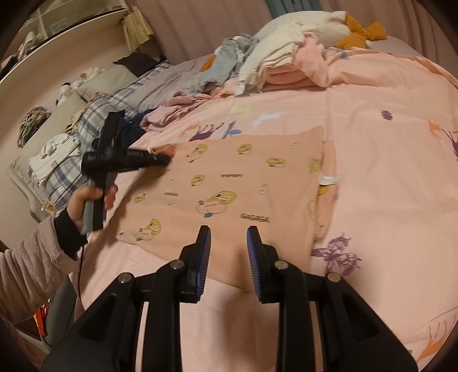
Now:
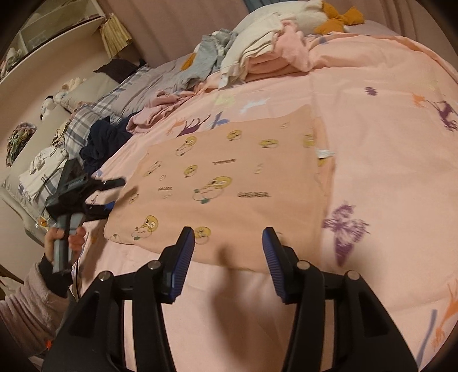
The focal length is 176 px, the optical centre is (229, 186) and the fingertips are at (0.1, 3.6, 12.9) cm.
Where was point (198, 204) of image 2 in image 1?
[201, 217]
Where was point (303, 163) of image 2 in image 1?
[305, 189]
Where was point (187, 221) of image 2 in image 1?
[189, 231]
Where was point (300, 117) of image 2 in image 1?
[311, 138]
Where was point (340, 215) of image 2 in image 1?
[335, 246]
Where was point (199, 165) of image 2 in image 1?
[207, 176]
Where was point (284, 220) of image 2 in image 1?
[280, 244]
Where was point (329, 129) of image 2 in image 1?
[339, 154]
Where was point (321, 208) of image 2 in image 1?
[315, 237]
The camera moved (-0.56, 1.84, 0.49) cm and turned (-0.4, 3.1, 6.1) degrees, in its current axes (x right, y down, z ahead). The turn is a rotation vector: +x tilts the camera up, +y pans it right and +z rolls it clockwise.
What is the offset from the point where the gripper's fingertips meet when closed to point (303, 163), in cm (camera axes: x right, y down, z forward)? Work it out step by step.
In image 1: (305, 189)
Lens distortion: small
Without the rotation = (305, 189) rotated by (0.4, -3.1, -6.1) degrees = (294, 180)
Shift in y = 180 - 163 = 17 px
Pixels from centre = 180 - 186 = -6 px
Depth = (focal length * move down - pixels from centre * move ahead) / shift = (176 * 1.84 - (-6) * 0.49) / 17 = (323.84 - (-2.94)) / 17 = 326.78 / 17 = 19.2 cm
Right of the camera: about 8.7 cm
Down from the camera: about -2.7 cm
Offset = (right, down, depth) - fingertips = (8.7, -2.7, 19.2) - (0.1, 3.6, 12.9) = (8.6, -6.3, 6.3) cm
Between the fingers? no
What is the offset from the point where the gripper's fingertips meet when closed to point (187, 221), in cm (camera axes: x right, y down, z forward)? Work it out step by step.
In image 1: (189, 231)
Lens distortion: small
Without the rotation = (189, 231) rotated by (0.4, -3.1, -6.1) degrees = (184, 235)
Shift in y = 235 - 221 = 14 px
Pixels from centre = 235 - 186 = 49 px
Depth = (focal length * move down - pixels from centre * move ahead) / shift = (176 * 1.84 - 49 * 0.49) / 14 = (323.84 - 24.01) / 14 = 299.83 / 14 = 21.4 cm
Right of the camera: about -5.3 cm
Down from the camera: about 4.4 cm
Offset = (right, down, depth) - fingertips = (-5.3, 4.4, 21.4) - (0.1, 3.6, 12.9) = (-5.4, 0.8, 8.5) cm
Between the fingers? no
